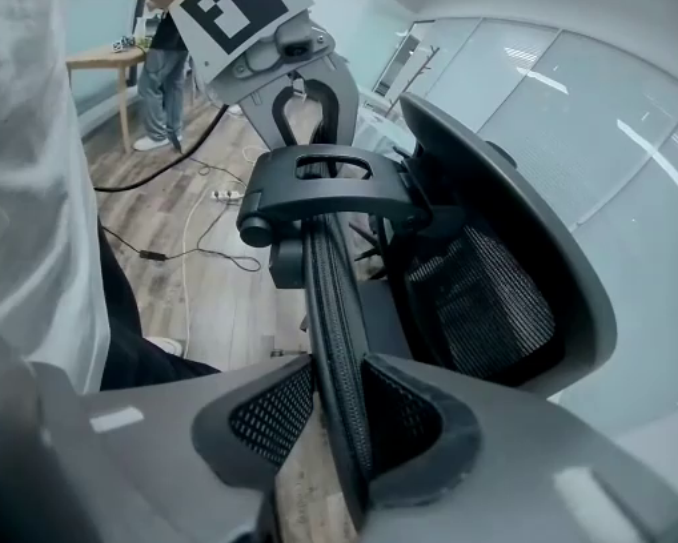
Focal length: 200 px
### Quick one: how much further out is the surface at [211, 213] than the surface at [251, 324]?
0.21 m

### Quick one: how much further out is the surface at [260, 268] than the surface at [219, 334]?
0.31 m

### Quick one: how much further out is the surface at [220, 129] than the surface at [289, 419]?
1.73 m

